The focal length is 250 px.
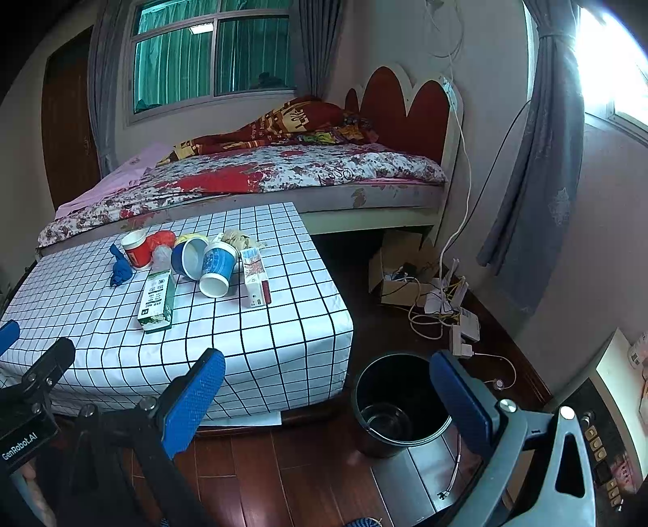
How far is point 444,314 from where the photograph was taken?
0.948 meters

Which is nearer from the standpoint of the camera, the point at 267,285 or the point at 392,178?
the point at 267,285

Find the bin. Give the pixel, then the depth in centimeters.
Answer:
(399, 405), 64.2 centimeters

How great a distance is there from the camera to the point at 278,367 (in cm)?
37.8

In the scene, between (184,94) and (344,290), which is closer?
(344,290)

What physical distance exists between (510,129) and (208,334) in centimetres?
109.0

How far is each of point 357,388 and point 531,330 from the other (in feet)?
2.383

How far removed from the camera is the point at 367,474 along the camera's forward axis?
505mm

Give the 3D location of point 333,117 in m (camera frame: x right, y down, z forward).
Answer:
(0.051, -1.046, 1.373)

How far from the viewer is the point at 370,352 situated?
0.843m

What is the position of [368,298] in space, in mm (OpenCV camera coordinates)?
(186, 84, 1066)

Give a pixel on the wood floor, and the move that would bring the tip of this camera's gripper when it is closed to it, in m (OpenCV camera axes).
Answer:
(292, 478), offset (-0.089, 0.488, 0.367)

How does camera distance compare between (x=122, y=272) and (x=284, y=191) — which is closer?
(x=122, y=272)

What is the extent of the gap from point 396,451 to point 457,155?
1134 mm

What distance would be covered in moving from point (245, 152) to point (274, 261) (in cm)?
99.1

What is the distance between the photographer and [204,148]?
50.31 inches

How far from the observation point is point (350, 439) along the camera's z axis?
1.945 feet

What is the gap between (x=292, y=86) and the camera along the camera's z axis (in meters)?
1.749

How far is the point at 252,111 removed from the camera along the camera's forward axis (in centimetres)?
172.5
